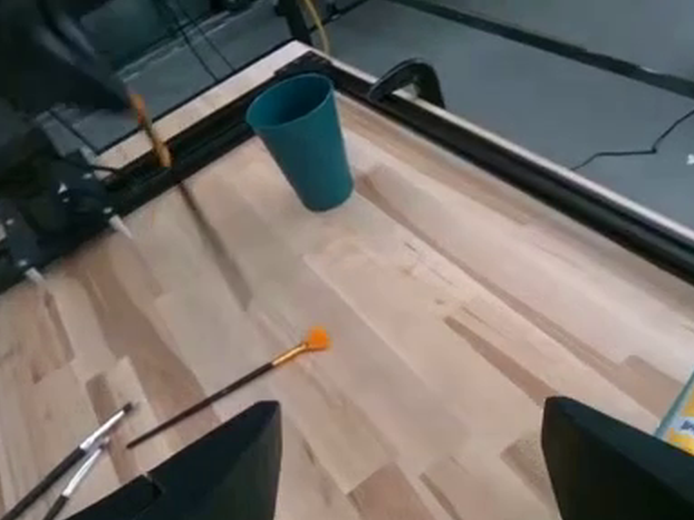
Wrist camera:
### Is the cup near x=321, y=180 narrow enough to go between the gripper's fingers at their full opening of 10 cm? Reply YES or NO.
YES

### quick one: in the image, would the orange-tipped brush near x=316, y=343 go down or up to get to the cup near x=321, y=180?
up

